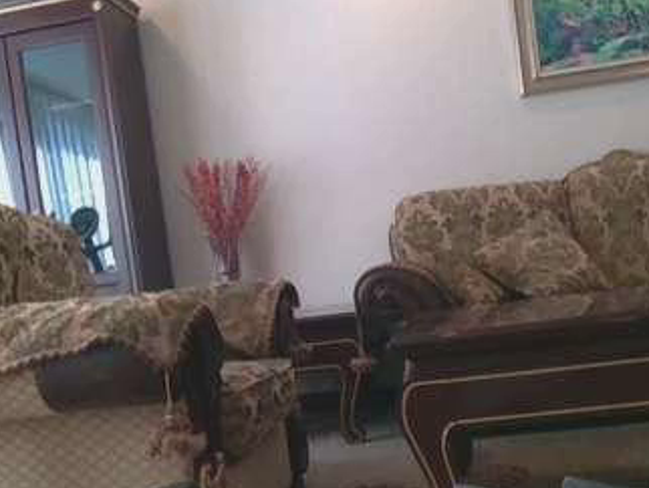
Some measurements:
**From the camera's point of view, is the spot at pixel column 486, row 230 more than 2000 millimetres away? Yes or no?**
Yes.

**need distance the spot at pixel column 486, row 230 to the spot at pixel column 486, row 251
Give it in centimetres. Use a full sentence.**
The Euclidean distance from the spot at pixel column 486, row 230 to the spot at pixel column 486, row 251 measures 18.1 centimetres.

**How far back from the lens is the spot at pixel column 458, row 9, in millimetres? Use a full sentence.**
The distance between the lens and the spot at pixel column 458, row 9 is 3762 millimetres.

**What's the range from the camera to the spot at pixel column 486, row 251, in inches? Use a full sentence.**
Along the camera's viewing axis, the spot at pixel column 486, row 251 is 127.3 inches out.

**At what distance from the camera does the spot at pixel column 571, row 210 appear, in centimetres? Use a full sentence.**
The spot at pixel column 571, row 210 has a depth from the camera of 338.7 centimetres.

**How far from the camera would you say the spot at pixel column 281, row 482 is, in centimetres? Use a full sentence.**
In this image, the depth of the spot at pixel column 281, row 482 is roughly 220.6 centimetres.

